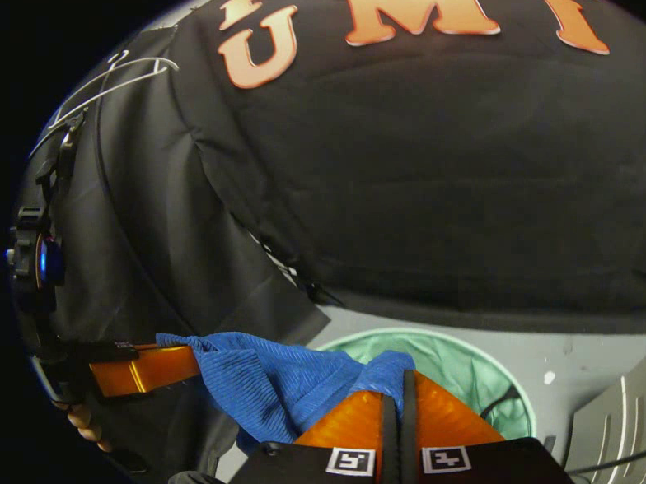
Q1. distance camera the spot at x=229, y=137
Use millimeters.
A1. 862 millimeters

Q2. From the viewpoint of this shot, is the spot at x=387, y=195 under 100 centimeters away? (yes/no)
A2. yes

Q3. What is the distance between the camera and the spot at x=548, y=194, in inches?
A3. 20.7 inches

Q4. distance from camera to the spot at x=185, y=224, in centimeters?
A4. 84.9 centimeters

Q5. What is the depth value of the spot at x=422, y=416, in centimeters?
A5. 8.1 centimeters

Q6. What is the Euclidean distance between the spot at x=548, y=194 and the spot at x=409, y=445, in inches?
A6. 30.7 inches

